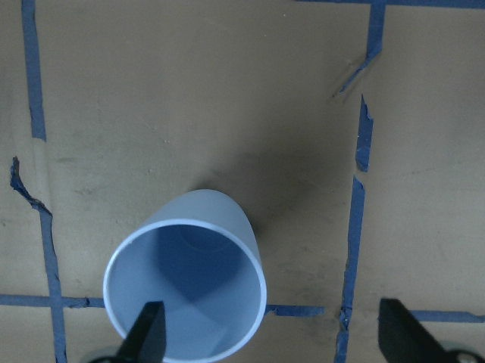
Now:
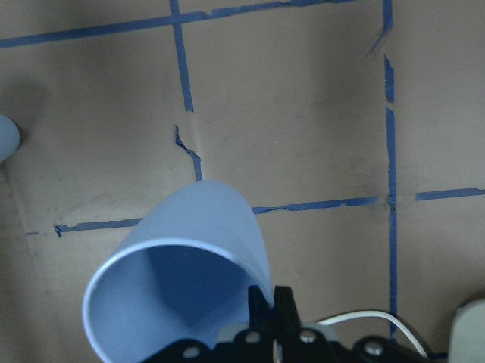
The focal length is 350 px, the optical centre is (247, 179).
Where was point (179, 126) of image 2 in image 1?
[20, 160]
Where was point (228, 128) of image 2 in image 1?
[101, 175]
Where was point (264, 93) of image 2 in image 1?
[165, 127]
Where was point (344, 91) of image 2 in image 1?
[292, 143]
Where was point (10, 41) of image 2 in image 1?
out of view
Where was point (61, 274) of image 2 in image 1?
out of view
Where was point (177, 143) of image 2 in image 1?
[15, 186]
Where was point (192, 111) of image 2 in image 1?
[43, 139]
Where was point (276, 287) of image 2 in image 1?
on the gripper
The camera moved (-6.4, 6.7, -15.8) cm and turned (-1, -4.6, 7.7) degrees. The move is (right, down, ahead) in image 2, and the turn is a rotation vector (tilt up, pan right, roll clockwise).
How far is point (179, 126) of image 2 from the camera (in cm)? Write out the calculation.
In image 1: (20, 160)
Lens distortion: small
Corrected for the turn = (20, 160) rotated by (1, 4.6, -7.7) degrees = (57, 182)
Parallax in x = 57 - 179 = -122 px
Pixels from centre = 57 - 247 = -190 px
Depth = (focal length * move right - pixels from centre * move ahead) / parallax = (350 * (-6.4) - (-190) * (-15.8)) / (-122) = (-2240 - 3002) / (-122) = -5242 / (-122) = 43.0 cm
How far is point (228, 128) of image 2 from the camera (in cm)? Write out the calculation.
In image 1: (101, 175)
Lens distortion: small
Corrected for the turn = (101, 175) rotated by (1, 4.6, -7.7) degrees = (133, 186)
Parallax in x = 133 - 228 = -95 px
Pixels from centre = 133 - 247 = -114 px
Depth = (focal length * move right - pixels from centre * move ahead) / parallax = (350 * (-6.4) - (-114) * (-15.8)) / (-95) = (-2240 - 1801.2) / (-95) = -4041.2 / (-95) = 42.5 cm
